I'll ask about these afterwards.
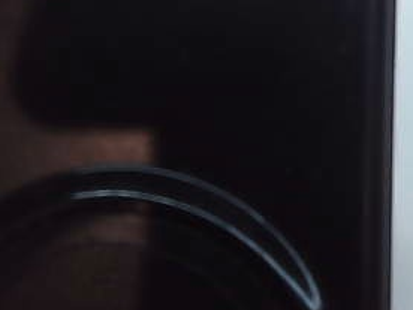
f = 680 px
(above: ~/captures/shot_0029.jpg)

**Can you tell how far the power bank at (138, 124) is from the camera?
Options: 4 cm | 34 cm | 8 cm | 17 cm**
8 cm

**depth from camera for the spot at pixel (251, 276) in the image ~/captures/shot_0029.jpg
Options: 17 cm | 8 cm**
8 cm

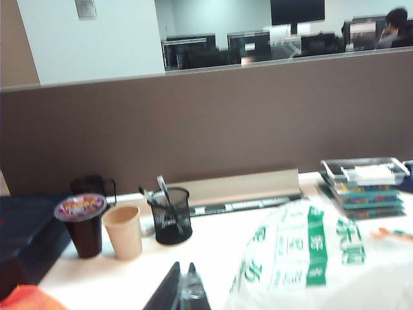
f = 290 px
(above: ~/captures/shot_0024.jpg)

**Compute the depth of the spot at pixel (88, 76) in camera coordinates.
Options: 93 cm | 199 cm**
199 cm

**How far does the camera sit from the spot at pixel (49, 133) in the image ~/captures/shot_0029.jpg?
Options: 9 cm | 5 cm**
9 cm

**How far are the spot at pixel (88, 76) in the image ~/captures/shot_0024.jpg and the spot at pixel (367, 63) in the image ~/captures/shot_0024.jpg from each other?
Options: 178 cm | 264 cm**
178 cm

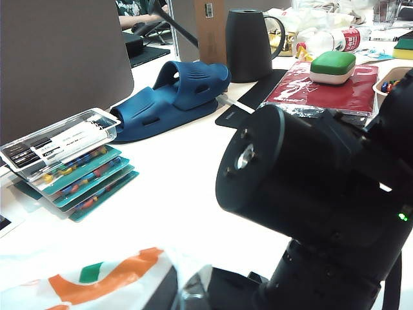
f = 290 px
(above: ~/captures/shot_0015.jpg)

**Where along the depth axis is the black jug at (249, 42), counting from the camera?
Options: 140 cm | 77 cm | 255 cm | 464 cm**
77 cm

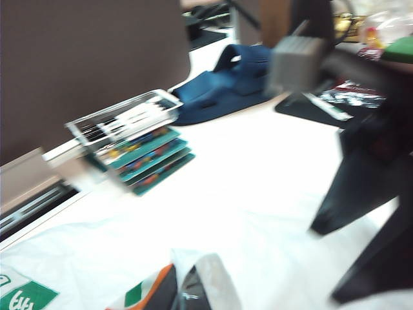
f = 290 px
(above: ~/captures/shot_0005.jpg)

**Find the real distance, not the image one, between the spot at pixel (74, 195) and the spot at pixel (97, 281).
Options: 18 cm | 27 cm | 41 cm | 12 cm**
18 cm

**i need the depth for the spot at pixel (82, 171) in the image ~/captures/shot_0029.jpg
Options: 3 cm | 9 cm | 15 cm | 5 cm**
9 cm

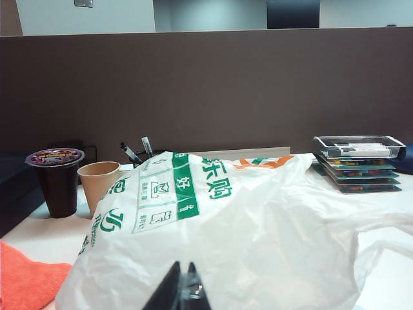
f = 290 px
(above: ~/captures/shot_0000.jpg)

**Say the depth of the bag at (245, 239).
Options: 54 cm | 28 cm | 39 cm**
28 cm

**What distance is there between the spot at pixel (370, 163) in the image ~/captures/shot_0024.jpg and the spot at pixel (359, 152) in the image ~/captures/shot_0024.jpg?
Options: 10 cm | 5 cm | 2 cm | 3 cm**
10 cm

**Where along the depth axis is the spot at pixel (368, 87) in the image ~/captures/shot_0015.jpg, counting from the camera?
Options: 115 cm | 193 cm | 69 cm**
69 cm

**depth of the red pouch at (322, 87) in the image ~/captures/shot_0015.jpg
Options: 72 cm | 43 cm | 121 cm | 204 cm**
72 cm

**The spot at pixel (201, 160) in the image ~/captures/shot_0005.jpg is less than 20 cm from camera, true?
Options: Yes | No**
No

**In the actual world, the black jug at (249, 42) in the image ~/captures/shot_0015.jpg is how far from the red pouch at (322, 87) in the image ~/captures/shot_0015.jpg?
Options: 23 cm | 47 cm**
23 cm

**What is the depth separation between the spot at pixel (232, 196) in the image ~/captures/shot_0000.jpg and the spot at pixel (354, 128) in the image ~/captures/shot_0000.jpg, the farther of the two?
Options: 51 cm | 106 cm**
51 cm

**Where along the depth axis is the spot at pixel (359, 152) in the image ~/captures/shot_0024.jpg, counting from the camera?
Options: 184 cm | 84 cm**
84 cm

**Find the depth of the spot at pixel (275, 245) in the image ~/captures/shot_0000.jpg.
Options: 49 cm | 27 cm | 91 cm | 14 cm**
27 cm

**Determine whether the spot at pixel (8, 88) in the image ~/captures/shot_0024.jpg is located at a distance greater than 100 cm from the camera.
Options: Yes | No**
No

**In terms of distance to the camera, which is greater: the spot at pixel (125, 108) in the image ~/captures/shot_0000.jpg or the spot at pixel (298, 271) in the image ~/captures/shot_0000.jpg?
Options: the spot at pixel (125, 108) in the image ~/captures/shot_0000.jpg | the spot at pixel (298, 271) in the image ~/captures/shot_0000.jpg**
the spot at pixel (125, 108) in the image ~/captures/shot_0000.jpg

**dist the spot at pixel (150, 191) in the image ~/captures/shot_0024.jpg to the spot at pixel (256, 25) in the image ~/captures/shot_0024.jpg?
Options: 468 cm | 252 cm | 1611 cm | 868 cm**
468 cm

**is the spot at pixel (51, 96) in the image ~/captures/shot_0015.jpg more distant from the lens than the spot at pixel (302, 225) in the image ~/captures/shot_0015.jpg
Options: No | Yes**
Yes

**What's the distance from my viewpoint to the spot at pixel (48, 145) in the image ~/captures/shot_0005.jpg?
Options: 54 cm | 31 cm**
54 cm

